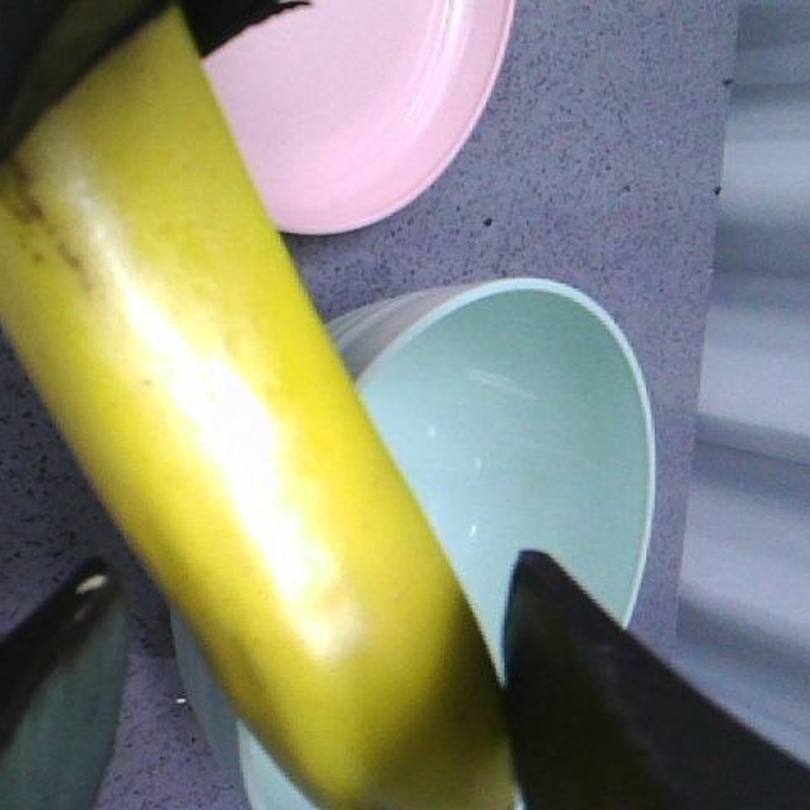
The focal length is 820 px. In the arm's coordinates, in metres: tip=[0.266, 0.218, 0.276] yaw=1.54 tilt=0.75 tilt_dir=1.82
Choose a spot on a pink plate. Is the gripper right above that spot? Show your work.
Pink plate: at (355, 100)
Where the gripper would land: (315, 612)
Error right in the image ≈ 0.155 m
Error up in the image ≈ 0.103 m
Image right, in the arm's axes = (cos(yaw), sin(yaw)) = (cos(1.54), sin(1.54)) = (0.031, 1.000)
Image up, in the arm's axes = (-sin(yaw), cos(yaw)) = (-1.000, 0.031)
Move = error right × image right + error up × image up = 0.155 × (0.031, 1.000) + 0.103 × (-1.000, 0.031) = (-0.098, 0.158) m
Goal = tip + move = (0.266, 0.218) + (-0.098, 0.158) = (0.168, 0.376) m
Distance to move = √((-0.098)² + 0.158²) = 0.186 m
Lined up (within 0.02 m)? 0.186 ≥ 0.02, so no
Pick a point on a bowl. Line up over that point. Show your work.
Bowl: at (503, 392)
Where the gripper would land: (315, 612)
Error right in the image ≈ 0.204 m
Error up in the image ≈ -0.009 m, ignoring height (the point only appears above the landing spot because of the viewpoint)
Image right, in the arm's axes = (cos(yaw), sin(yaw)) = (cos(1.54), sin(1.54)) = (0.031, 1.000)
Image up, in the arm's axes = (-sin(yaw), cos(yaw)) = (-1.000, 0.031)
Move = error right × image right + error up × image up = 0.204 × (0.031, 1.000) + (-0.009) × (-1.000, 0.031) = (0.015, 0.204) m
Goal = tip + move = (0.266, 0.218) + (0.015, 0.204) = (0.281, 0.422) m
Distance to move = √(0.015² + 0.204²) = 0.205 m
Lined up before the move (within 0.02 m)? 0.205 ≥ 0.02, so no
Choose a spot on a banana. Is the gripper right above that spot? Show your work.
Banana: at (122, 248)
Where the gripper would land: (315, 612)
Error right in the image ≈ -0.023 m
Error up in the image ≈ 0.051 m
Image right, in the arm's axes = (cos(yaw), sin(yaw)) = (cos(1.54), sin(1.54)) = (0.031, 1.000)
Image up, in the arm's axes = (-sin(yaw), cos(yaw)) = (-1.000, 0.031)
Move = error right × image right + error up × image up = -0.023 × (0.031, 1.000) + 0.051 × (-1.000, 0.031) = (-0.052, -0.021) m
Goal = tip + move = (0.266, 0.218) + (-0.052, -0.021) = (0.214, 0.197) m
Distance to move = √((-0.052)² + (-0.021)²) = 0.056 m
Lined up (within 0.02 m)? 0.056 ≥ 0.02, so no
